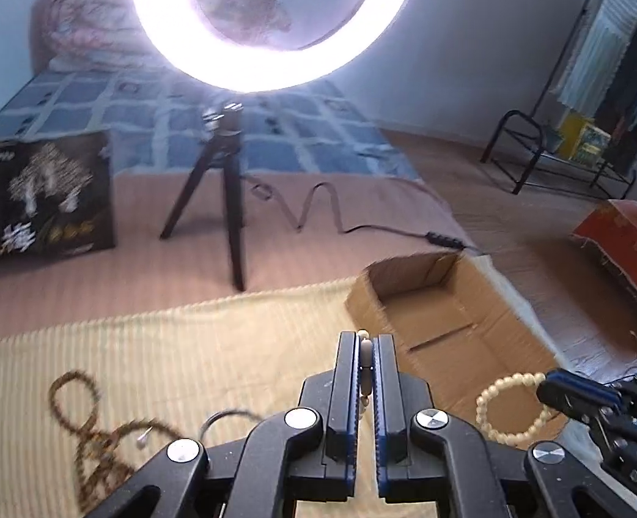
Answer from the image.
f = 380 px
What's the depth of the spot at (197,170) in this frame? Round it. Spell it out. sixteen inches
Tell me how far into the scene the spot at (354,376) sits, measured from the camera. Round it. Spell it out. four inches
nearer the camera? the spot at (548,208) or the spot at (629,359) the spot at (629,359)
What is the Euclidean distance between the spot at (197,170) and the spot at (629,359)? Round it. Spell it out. fifty-eight inches
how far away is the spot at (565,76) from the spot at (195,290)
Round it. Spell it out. seventy-nine inches
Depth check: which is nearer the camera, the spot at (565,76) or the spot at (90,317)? the spot at (90,317)
